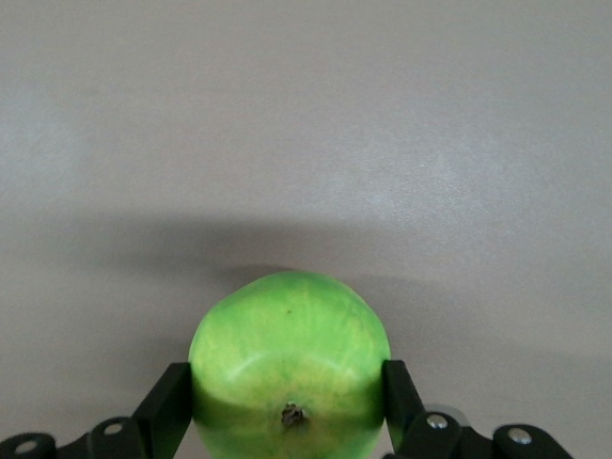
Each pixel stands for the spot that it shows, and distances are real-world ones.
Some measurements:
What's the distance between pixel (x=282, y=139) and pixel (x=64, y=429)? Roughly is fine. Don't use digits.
Twenty-one centimetres
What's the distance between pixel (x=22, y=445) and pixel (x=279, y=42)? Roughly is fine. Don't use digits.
Twenty centimetres
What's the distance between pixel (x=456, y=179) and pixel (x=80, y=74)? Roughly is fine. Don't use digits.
Twenty-one centimetres
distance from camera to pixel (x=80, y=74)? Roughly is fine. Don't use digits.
Twenty-three centimetres
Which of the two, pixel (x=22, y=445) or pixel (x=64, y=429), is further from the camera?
Pixel (x=64, y=429)
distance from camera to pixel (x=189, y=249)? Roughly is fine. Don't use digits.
Twenty-three centimetres
